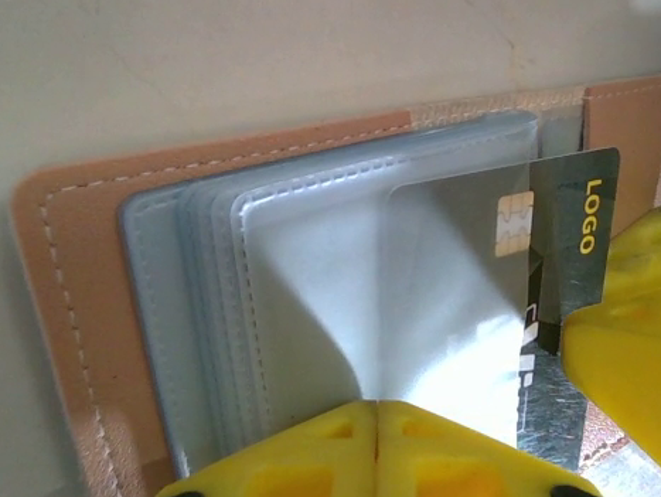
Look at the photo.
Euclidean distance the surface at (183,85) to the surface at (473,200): 4.7 centimeters
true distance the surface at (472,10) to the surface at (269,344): 6.5 centimeters
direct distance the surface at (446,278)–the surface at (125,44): 5.8 centimeters
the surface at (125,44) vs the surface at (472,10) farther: the surface at (472,10)
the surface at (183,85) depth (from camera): 7.5 centimeters
